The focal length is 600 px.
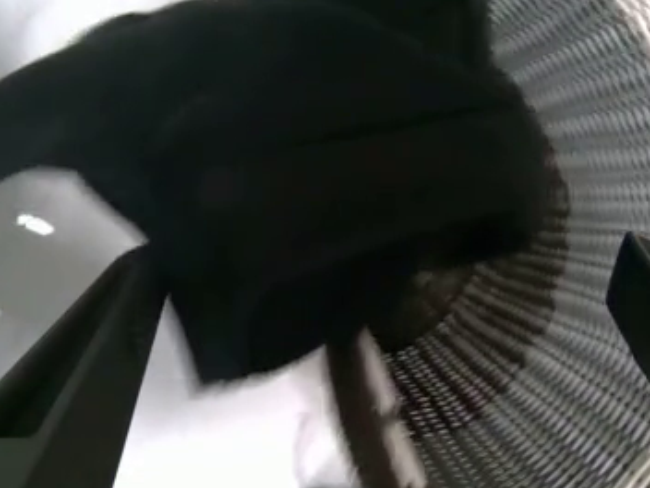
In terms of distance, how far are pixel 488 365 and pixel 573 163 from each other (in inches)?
9.17

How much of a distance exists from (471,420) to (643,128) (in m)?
0.336

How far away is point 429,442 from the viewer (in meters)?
0.624

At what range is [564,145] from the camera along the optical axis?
1.736 feet

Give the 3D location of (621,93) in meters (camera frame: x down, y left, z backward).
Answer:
(-0.113, -0.222, -0.439)

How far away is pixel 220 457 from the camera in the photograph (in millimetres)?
683

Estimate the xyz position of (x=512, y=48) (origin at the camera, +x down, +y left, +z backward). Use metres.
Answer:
(-0.160, -0.154, -0.486)

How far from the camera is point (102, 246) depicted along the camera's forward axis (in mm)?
594

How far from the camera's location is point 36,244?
0.576m

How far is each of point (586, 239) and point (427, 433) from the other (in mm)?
262

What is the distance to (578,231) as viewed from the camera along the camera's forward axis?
0.563m

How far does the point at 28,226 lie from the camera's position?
1.875 ft

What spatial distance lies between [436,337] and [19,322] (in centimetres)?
44.1

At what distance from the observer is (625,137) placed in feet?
1.527

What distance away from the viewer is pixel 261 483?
0.708m

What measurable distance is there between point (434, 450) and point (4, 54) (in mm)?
558

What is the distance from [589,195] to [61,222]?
1.631ft

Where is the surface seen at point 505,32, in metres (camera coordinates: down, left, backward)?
(-0.169, -0.144, -0.473)
